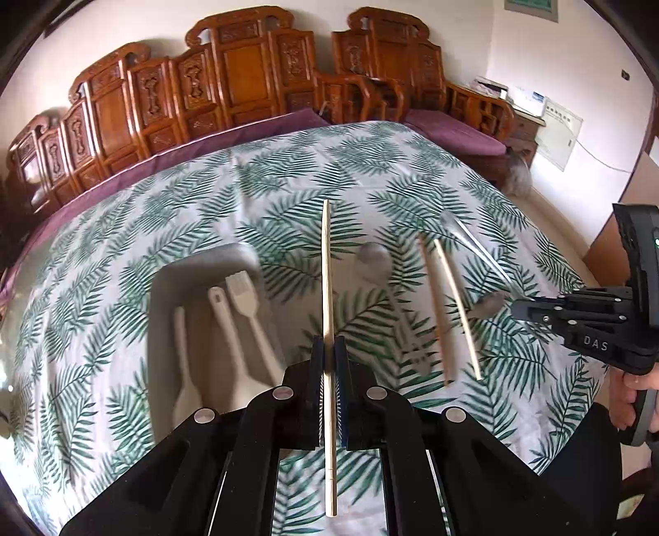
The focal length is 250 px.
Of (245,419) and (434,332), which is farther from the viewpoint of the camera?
(434,332)

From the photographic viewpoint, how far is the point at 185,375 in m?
0.209

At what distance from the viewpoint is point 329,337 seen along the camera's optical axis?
0.128 meters

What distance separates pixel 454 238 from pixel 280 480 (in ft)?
1.178

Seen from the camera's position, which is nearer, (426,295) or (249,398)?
(249,398)

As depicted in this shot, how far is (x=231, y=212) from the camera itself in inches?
14.59

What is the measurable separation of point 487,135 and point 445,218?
111.4cm

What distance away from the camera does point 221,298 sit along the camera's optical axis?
10.02 inches

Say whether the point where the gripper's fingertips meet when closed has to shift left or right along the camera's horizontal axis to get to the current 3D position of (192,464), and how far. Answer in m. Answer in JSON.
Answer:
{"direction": "left", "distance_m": 0.034}

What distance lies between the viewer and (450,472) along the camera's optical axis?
47 millimetres

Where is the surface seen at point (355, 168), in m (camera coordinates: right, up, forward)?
(0.051, 0.212, 0.447)

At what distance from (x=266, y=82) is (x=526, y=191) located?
1.741m

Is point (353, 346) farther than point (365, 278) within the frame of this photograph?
No

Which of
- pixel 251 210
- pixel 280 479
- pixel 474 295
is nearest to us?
pixel 280 479

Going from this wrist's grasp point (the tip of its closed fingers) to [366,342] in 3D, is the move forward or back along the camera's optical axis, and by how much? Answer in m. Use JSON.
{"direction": "forward", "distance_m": 0.110}

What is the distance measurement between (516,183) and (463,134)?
2.422ft

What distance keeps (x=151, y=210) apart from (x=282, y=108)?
0.941 metres

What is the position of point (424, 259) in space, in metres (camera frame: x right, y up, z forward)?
(0.122, 0.027, 0.305)

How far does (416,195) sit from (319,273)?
0.759ft

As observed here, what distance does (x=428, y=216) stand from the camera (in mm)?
360

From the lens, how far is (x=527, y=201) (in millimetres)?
1302

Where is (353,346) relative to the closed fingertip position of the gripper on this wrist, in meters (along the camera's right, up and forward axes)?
(0.024, -0.029, 0.108)

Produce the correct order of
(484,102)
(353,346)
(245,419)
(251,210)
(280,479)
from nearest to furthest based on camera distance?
(245,419)
(280,479)
(353,346)
(251,210)
(484,102)

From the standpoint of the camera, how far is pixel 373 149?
0.506 metres

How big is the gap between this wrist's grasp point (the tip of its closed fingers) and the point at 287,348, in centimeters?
11.8

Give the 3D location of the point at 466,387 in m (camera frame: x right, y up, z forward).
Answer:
(0.133, -0.104, 0.205)

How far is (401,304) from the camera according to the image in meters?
0.266
